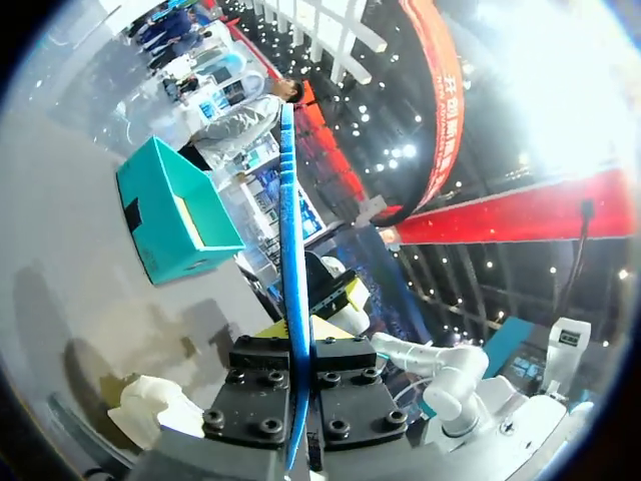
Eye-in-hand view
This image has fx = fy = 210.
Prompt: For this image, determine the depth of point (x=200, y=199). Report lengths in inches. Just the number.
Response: 27.3

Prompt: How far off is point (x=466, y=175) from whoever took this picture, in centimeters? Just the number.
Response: 301.6

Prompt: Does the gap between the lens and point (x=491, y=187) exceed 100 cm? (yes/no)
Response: yes

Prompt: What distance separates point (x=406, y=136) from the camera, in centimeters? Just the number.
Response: 392.4

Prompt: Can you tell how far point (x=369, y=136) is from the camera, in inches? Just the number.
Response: 197.6

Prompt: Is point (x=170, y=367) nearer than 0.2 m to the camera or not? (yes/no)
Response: no

